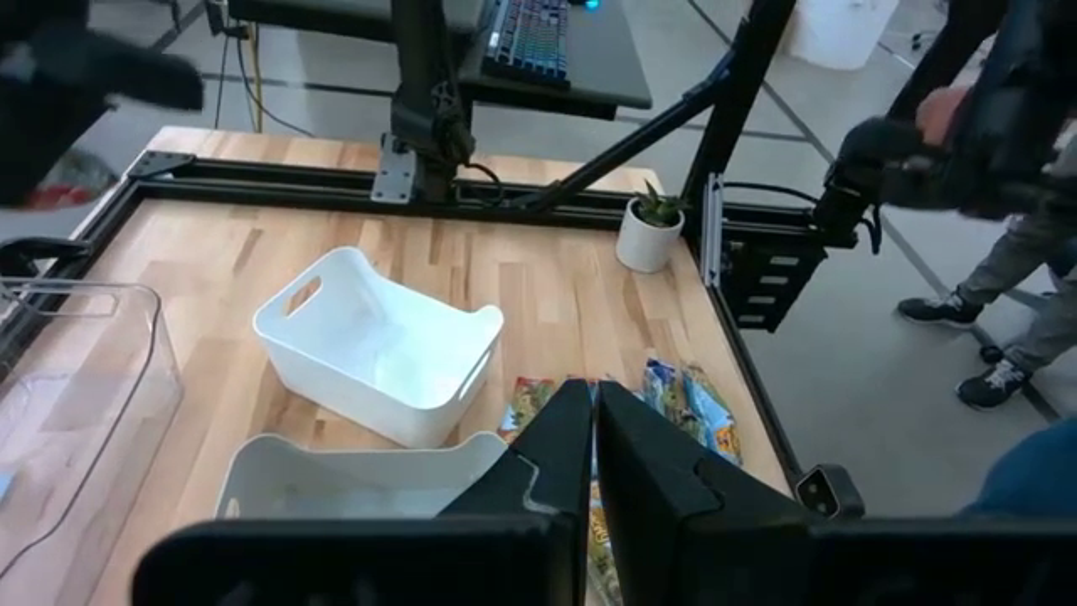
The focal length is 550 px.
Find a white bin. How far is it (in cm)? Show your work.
Pixel: (379, 352)
Edge pixels: (338, 414), (399, 284)
Apparent size = √((399 − 338)² + (414 − 284)²) = 144 px
True size ≈ 13.2 cm
Depth = focal length × true size / apparent size = 550 × 13.2 / 144 = 50.4 cm
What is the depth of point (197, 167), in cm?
71.5
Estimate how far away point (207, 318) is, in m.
0.561
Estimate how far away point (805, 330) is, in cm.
195.5
